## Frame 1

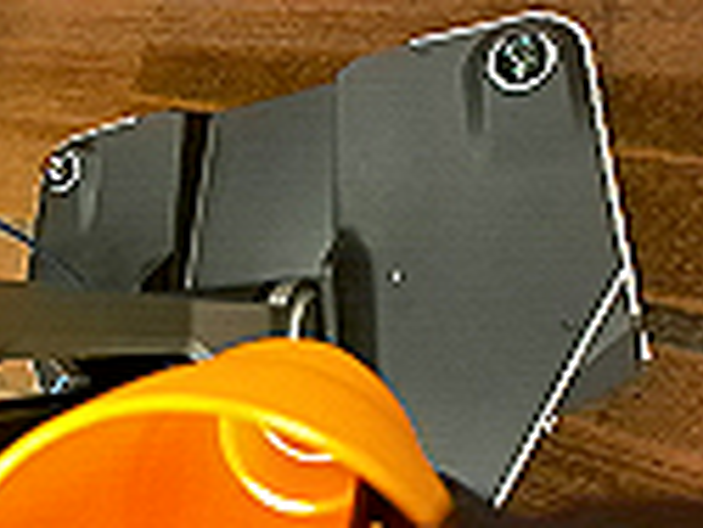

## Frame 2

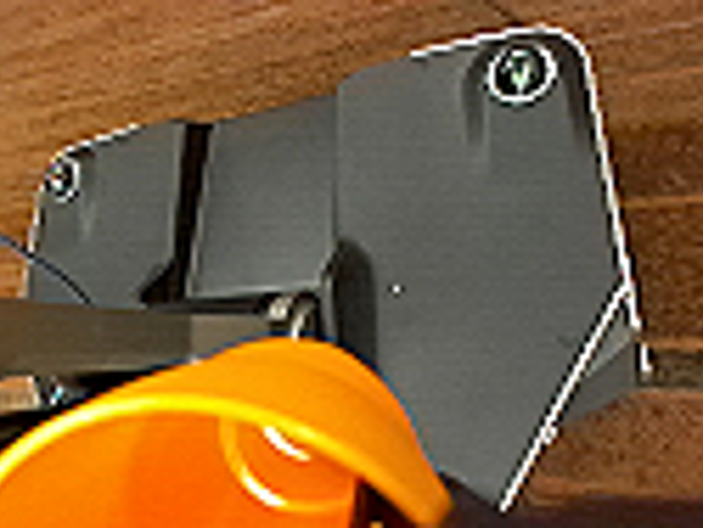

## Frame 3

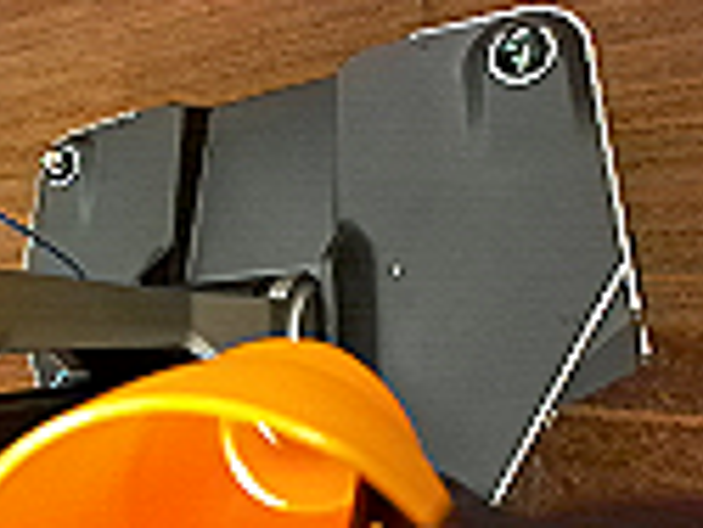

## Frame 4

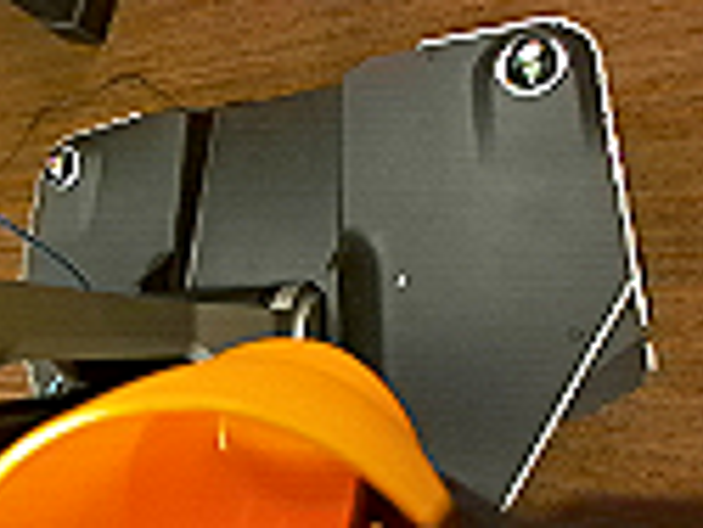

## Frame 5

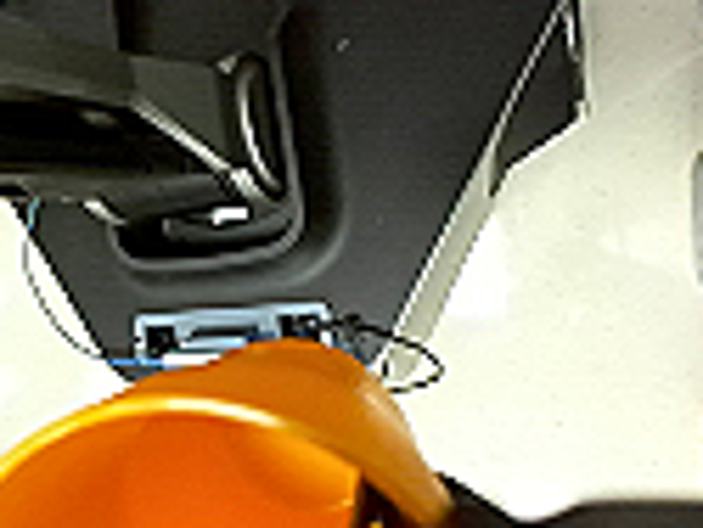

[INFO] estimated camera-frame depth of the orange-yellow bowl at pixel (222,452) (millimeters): 170
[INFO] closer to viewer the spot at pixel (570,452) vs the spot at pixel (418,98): spot at pixel (418,98)
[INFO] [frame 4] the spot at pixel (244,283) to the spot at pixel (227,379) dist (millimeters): 432
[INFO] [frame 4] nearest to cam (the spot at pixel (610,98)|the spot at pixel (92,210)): spot at pixel (610,98)
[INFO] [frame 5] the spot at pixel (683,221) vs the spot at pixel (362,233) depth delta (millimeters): 223
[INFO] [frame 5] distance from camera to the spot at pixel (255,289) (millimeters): 474
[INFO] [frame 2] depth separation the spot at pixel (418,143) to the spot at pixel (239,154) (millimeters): 127
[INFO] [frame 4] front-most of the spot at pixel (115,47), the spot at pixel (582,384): spot at pixel (582,384)
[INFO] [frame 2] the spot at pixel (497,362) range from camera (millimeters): 412
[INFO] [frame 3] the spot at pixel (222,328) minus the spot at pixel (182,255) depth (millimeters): -211
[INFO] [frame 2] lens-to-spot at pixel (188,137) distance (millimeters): 590
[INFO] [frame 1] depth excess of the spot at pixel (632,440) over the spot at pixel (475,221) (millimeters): 189
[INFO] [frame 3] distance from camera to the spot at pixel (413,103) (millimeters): 476
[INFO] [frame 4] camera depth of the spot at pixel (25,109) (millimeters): 946
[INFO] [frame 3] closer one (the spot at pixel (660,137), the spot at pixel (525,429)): spot at pixel (525,429)
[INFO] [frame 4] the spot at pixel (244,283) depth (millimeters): 529
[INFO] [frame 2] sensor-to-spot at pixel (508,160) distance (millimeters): 442
